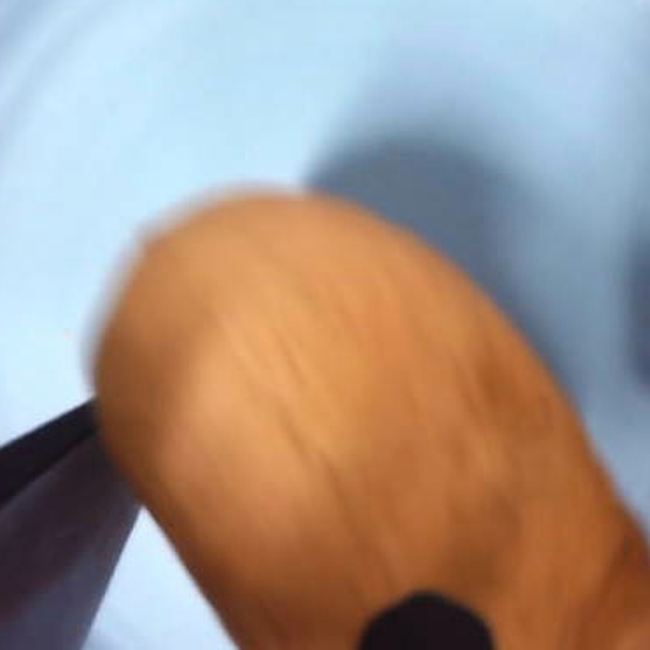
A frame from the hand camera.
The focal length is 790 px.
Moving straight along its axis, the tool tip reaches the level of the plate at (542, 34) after 24 mm.
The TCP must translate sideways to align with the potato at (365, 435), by 5 mm left.
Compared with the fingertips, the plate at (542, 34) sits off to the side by 22 mm right.
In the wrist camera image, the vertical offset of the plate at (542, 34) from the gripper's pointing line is 57 mm up.
